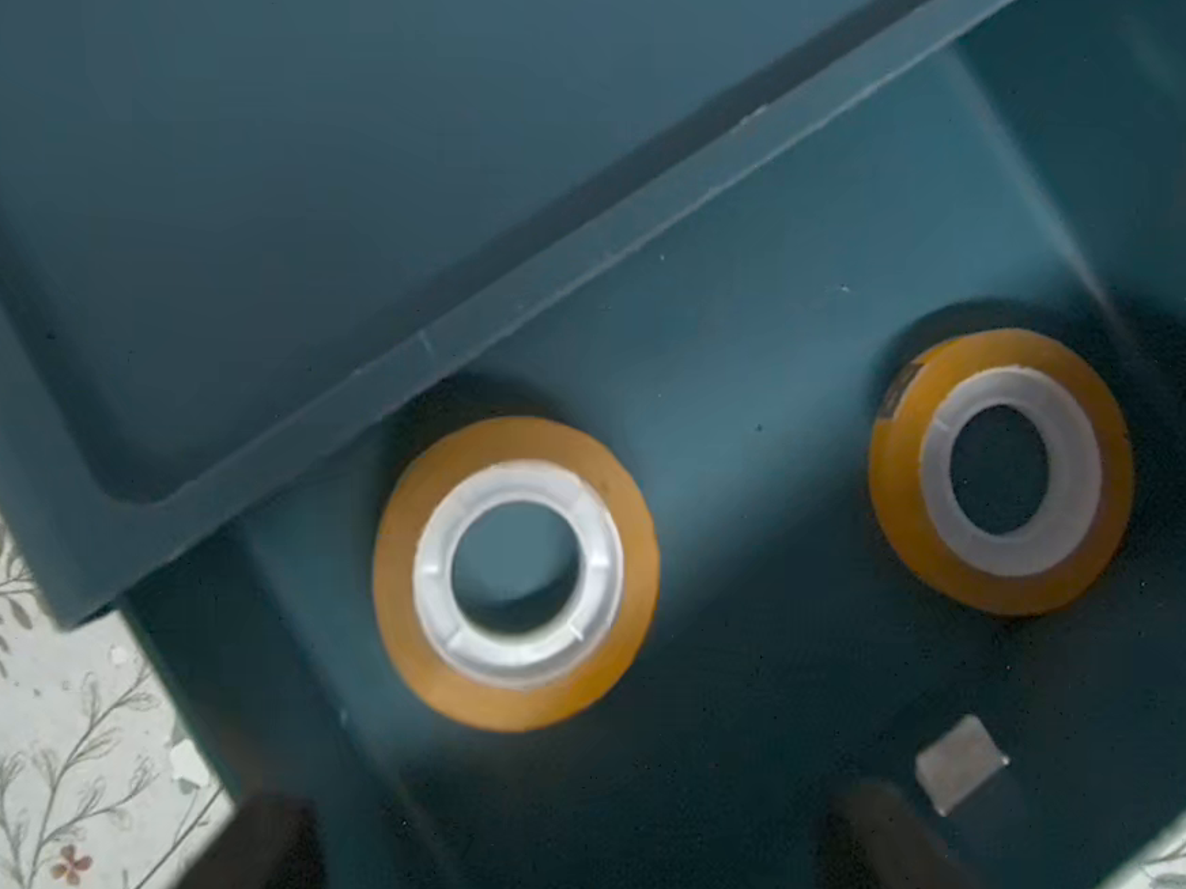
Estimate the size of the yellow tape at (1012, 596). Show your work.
Actual size ≈ 5.8 cm
Edges: (869, 473), (1133, 473)
Apparent size = 1133 − 869 = 264 px
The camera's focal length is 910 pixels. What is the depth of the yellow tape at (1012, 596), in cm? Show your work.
Distance from the camera = focal length × actual size / apparent size = 910 × 5.8 / 264 = 20.0 cm
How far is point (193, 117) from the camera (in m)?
0.121
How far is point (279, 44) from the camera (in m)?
0.123
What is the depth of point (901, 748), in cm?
18.1
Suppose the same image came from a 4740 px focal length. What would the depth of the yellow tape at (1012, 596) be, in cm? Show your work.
Distance from the camera = focal length × actual size / apparent size = 4740 × 5.8 / 264 = 104.1 cm
